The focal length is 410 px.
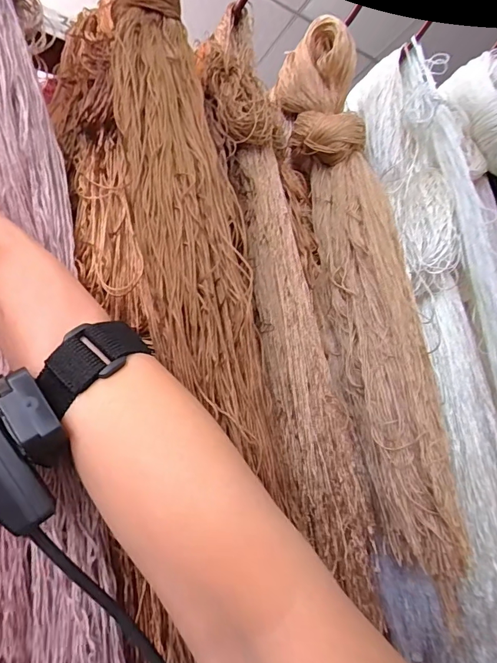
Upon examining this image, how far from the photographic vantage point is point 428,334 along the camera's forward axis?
38.2 centimetres

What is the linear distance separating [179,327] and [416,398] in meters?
0.213

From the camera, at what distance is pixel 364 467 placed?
1.195ft

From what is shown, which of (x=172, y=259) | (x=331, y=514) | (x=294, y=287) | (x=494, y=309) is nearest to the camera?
(x=172, y=259)

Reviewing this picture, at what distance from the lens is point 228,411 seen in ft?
0.740

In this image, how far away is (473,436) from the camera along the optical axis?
0.362m

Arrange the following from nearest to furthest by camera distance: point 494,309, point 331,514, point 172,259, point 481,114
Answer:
point 172,259, point 331,514, point 494,309, point 481,114

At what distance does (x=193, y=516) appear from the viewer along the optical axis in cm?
15.3

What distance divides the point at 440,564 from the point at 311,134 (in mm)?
380

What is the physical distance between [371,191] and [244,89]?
0.142m

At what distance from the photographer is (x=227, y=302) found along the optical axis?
0.238 metres

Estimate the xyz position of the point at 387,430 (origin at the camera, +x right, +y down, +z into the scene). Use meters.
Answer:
(0.114, 0.081, 0.334)

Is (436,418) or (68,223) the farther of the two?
(436,418)

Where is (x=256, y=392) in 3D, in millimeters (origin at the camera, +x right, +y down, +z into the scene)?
(5, 35, 237)

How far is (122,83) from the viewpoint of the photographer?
0.234m

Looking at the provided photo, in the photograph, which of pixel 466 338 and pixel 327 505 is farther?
pixel 466 338

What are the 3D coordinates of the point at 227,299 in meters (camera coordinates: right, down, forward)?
(-0.012, -0.019, 0.239)

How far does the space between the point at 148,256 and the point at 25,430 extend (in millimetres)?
109

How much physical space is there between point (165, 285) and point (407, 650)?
41.2 cm

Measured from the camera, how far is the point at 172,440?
166 mm

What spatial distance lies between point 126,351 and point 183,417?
0.042 meters

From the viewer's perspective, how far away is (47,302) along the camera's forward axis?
7.59 inches

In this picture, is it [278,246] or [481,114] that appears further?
[481,114]
